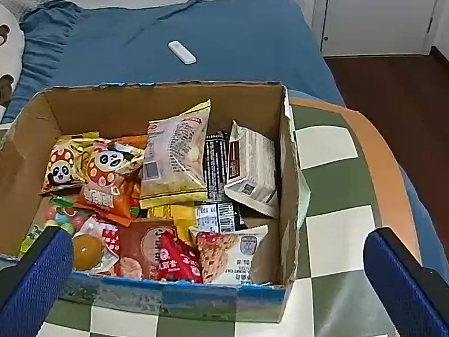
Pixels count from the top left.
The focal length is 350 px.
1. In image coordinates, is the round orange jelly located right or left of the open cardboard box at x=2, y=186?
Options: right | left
right
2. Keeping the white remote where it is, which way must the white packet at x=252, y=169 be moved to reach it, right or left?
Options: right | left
left
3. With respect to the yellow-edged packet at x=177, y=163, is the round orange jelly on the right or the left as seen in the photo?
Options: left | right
left
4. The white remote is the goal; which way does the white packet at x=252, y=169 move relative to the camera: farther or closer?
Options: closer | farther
farther
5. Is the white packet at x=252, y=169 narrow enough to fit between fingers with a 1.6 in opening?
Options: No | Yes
No
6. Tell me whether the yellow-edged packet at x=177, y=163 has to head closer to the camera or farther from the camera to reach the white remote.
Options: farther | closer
farther
